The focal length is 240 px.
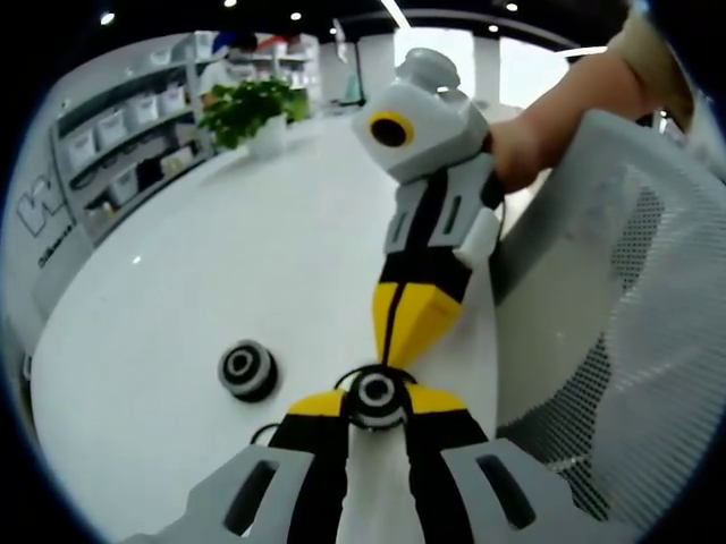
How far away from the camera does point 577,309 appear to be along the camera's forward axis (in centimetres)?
15.5

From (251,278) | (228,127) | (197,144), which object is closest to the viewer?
(251,278)

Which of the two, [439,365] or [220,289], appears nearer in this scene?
[439,365]

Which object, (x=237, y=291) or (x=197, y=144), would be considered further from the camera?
(x=197, y=144)

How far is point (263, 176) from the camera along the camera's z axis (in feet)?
1.614

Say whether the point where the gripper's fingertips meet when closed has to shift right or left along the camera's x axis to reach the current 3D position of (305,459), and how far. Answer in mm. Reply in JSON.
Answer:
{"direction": "left", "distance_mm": 23}

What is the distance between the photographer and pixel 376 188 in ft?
1.172

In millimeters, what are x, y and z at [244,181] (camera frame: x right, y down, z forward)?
(-303, -231, 485)

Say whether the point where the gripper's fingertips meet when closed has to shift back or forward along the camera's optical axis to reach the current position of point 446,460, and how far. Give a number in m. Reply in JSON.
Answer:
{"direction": "back", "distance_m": 0.064}

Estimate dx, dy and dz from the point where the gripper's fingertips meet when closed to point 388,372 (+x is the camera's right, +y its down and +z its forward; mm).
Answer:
(6, -6, 13)

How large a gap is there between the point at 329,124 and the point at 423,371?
4.260ft

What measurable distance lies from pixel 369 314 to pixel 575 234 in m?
0.189

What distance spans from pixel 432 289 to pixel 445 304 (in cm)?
1.1

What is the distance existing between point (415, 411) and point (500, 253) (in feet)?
0.642

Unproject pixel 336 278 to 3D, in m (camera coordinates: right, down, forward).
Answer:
(-0.032, 0.000, 0.220)

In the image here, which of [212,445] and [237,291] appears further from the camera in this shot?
[237,291]

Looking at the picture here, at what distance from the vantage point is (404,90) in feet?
0.332

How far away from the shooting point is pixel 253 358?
5.57 inches

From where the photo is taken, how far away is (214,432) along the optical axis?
117 millimetres

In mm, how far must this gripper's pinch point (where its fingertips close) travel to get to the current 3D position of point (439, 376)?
52

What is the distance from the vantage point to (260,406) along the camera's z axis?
135 mm

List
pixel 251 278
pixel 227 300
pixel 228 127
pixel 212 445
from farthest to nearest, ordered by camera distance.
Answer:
pixel 228 127
pixel 251 278
pixel 227 300
pixel 212 445

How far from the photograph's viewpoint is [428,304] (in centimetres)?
11.4

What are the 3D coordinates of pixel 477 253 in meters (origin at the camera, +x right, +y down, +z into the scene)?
(0.053, -0.013, 0.113)

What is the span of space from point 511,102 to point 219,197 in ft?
18.407

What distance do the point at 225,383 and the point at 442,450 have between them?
0.140 m

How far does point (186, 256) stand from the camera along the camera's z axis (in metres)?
0.279
